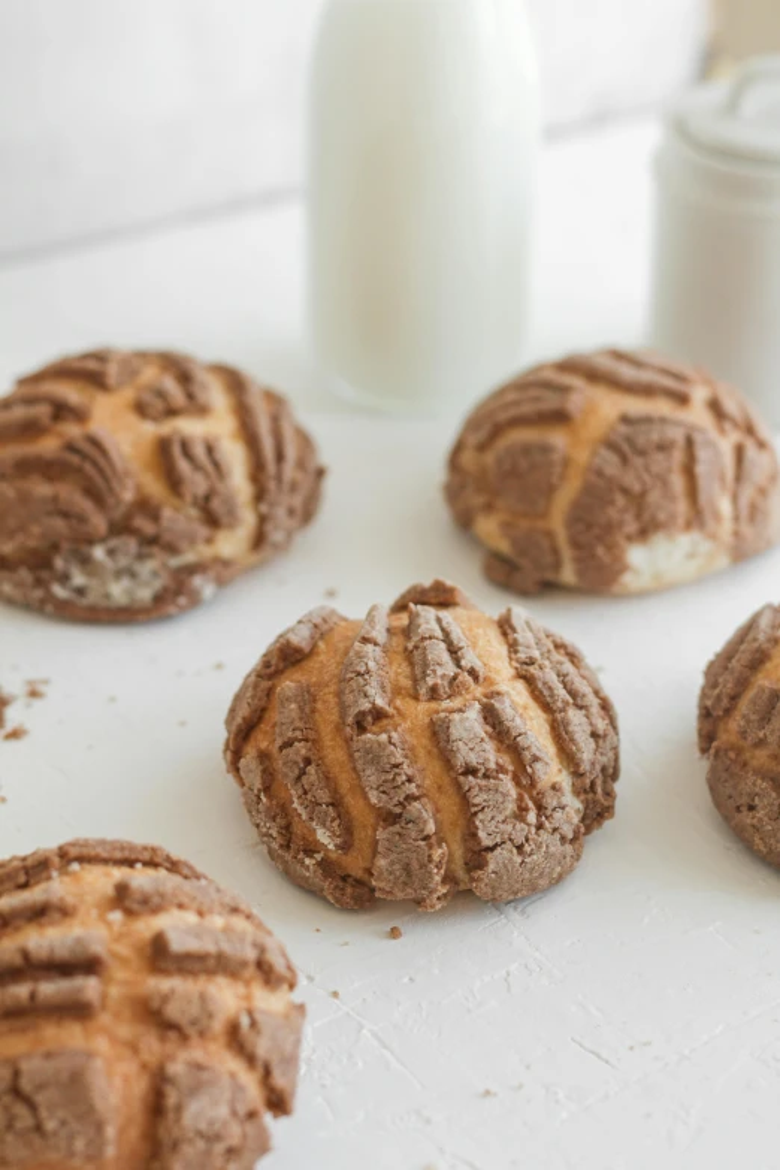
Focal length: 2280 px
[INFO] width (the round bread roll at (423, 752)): 9.5 cm
